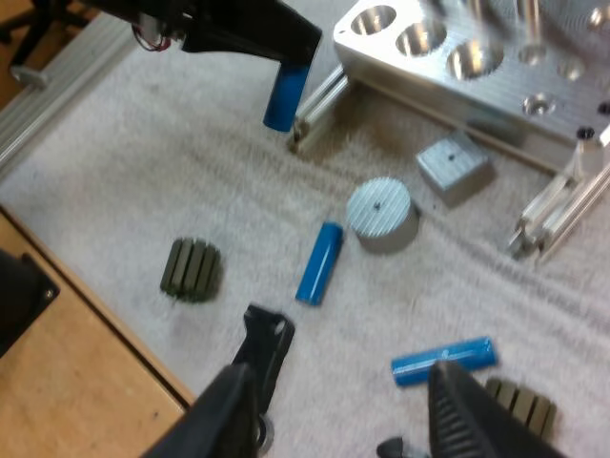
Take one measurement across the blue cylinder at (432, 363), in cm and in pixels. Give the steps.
True size ~ 6.4 cm
Edge pixels: (392, 373), (492, 349)
Size in pixels = sqrt((492 - 392)**2 + (373 - 349)**2) = 103 px
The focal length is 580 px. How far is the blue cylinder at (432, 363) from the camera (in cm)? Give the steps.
Depth = focal length * true size / size in pixels = 580 * 6.4 / 103 = 36.0 cm
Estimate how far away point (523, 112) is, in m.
0.386
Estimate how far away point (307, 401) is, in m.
0.402
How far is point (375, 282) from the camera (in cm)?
42.9
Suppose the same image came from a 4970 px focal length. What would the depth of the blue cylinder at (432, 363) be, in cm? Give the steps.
Depth = focal length * true size / size in pixels = 4970 * 6.4 / 103 = 308.8 cm
